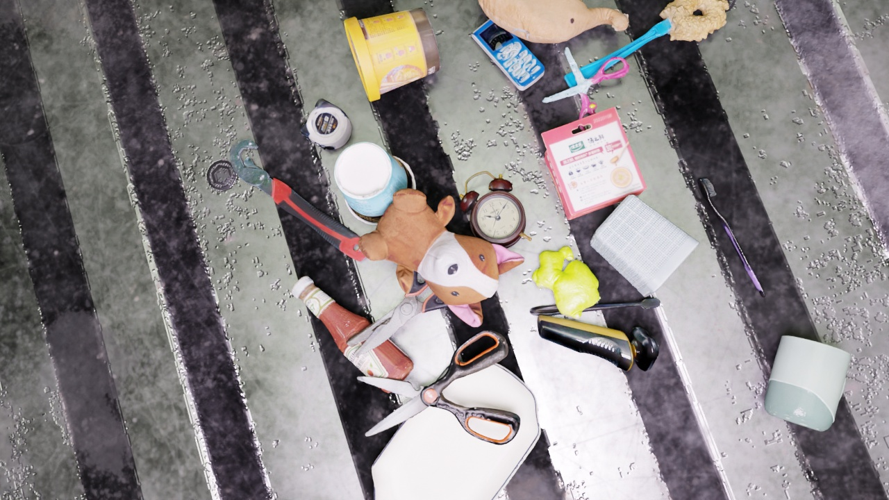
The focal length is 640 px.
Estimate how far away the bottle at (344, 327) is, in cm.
90.7
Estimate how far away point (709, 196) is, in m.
0.893
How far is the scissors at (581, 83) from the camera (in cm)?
93.0
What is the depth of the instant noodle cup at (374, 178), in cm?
90.0
